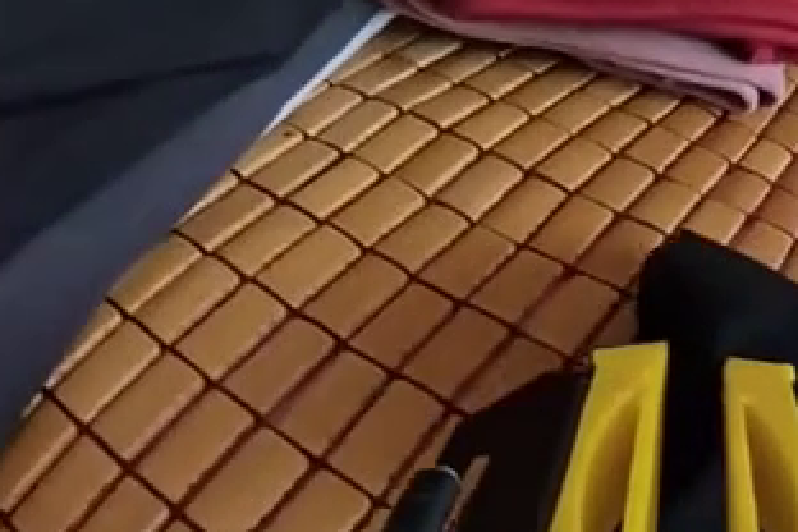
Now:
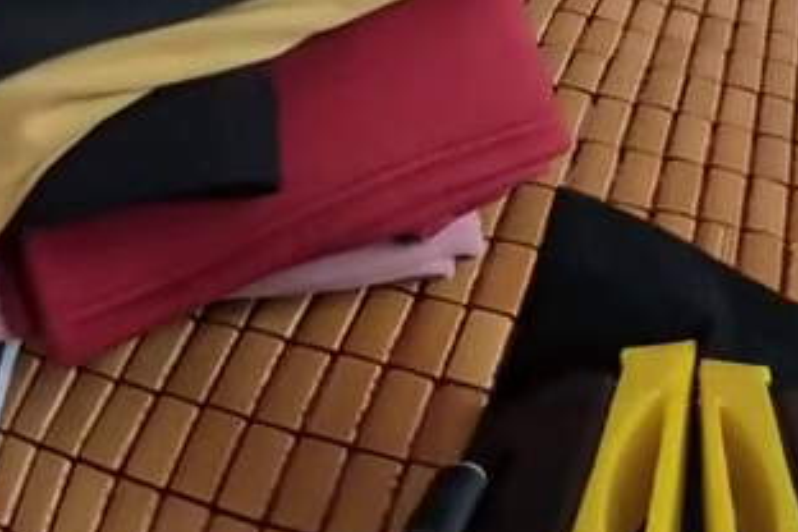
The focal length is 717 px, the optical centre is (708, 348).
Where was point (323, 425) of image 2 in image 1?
[637, 158]
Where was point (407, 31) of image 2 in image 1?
out of view
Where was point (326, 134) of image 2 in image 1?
out of view
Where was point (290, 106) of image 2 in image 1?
out of view
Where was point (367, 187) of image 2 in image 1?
out of view
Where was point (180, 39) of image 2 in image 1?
out of view
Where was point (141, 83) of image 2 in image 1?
out of view
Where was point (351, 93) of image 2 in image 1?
out of view
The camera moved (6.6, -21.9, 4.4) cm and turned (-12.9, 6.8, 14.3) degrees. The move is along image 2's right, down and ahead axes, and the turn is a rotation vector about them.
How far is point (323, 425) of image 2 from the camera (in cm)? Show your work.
In image 1: (637, 158)
Lens distortion: too large to triangulate
Depth ≈ 32.8 cm
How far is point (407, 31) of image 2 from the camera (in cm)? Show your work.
In image 1: out of view, so can't triangulate
Depth ≈ 31.1 cm
